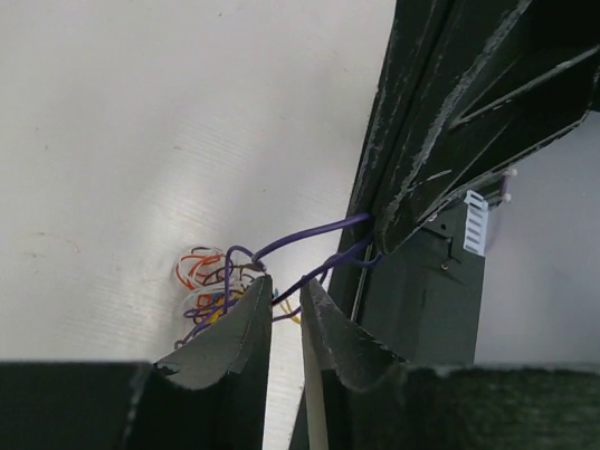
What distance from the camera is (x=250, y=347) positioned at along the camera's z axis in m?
0.085

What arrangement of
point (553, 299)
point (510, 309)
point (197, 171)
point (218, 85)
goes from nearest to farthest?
point (197, 171) → point (218, 85) → point (510, 309) → point (553, 299)

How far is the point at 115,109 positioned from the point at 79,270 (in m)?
0.138

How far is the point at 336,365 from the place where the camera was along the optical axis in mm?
76

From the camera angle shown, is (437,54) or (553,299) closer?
(437,54)

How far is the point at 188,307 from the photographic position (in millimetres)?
343

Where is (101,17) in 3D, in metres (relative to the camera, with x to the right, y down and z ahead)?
(-0.175, -0.183, 0.382)

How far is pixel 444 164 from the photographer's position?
0.120m

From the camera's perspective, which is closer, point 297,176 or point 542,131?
point 542,131

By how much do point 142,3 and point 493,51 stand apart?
389mm

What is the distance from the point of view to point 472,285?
45.7 cm

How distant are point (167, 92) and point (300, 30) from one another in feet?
0.549

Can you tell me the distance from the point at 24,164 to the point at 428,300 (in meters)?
0.371

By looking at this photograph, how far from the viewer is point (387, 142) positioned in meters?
0.117

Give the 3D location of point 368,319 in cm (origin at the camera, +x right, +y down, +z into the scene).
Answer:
(6.3, 8.7, 40.3)

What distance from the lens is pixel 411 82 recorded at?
0.114 metres

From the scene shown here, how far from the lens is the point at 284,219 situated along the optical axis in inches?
15.68

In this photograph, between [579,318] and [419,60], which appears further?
[579,318]

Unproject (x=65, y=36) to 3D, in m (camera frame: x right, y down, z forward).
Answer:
(-0.198, -0.159, 0.365)

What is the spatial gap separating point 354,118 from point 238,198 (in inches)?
6.36

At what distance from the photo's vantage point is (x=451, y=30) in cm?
10.8

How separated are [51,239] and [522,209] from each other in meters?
0.493

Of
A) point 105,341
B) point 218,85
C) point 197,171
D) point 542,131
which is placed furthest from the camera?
point 218,85
